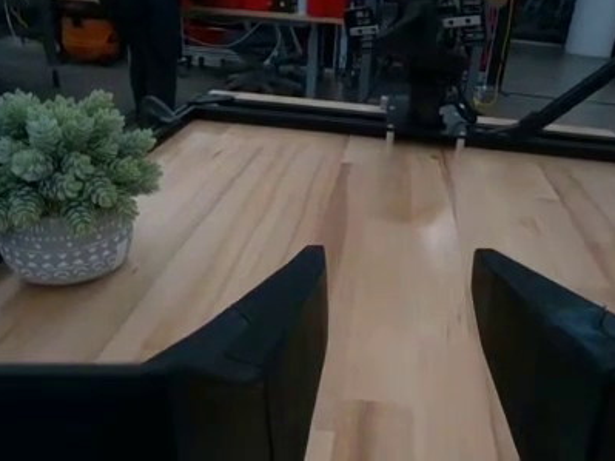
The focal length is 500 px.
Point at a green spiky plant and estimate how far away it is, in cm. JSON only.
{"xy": [39, 161], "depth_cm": 32.5}
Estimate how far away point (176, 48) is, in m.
2.55
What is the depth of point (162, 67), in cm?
254.0
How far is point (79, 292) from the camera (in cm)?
38.3
